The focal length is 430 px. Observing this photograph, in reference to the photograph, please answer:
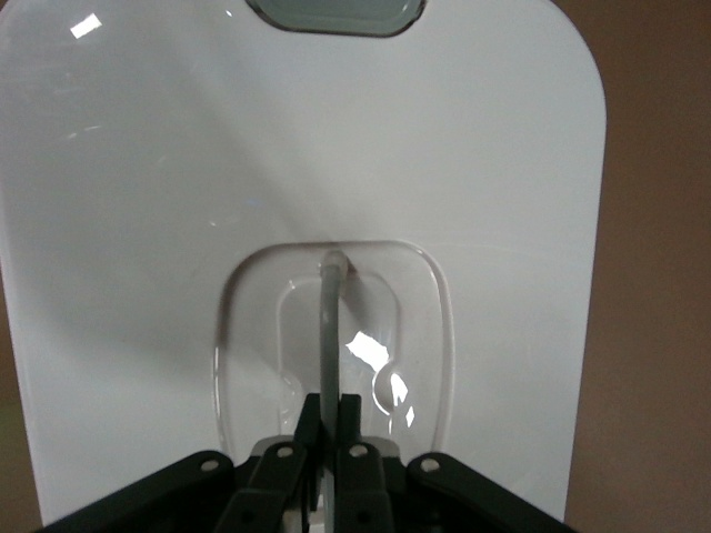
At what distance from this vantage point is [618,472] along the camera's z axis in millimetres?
446

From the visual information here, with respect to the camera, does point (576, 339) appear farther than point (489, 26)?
Yes

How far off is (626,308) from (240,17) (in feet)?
1.40

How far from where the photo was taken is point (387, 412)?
19.1 cm

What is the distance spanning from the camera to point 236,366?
17.6cm

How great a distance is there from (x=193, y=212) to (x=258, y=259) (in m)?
0.03

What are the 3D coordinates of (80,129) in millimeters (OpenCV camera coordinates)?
(-96, -49, 147)

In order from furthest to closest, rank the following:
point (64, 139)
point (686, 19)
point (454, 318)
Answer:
1. point (686, 19)
2. point (454, 318)
3. point (64, 139)

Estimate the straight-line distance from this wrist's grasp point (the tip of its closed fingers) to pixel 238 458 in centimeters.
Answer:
5.0

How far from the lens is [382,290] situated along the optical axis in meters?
0.18

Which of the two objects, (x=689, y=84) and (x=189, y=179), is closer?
(x=189, y=179)

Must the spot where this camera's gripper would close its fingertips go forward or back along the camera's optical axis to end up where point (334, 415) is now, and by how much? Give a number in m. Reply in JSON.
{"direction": "back", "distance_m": 0.019}

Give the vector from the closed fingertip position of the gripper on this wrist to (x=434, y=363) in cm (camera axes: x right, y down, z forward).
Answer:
(4.4, -2.2, 2.4)

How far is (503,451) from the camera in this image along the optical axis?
0.21m

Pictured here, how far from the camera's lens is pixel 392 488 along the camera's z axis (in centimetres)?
10.9

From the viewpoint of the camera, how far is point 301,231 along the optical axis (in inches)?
6.61

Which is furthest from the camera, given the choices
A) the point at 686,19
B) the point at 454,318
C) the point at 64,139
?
the point at 686,19

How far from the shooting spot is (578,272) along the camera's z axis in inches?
7.49

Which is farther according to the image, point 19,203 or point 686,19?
point 686,19

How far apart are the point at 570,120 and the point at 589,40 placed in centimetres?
28.9

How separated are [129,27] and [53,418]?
0.15 m

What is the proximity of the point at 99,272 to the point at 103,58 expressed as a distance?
0.244 ft

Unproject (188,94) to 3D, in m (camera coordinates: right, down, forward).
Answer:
(-0.060, -0.062, 0.151)

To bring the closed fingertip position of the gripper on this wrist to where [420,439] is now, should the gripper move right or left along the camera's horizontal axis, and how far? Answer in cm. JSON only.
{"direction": "right", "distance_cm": 3.9}

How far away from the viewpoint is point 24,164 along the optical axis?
0.14 metres

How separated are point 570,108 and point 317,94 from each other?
10.2 centimetres

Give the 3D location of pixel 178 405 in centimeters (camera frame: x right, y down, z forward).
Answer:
(-7.3, 5.5, 17.3)
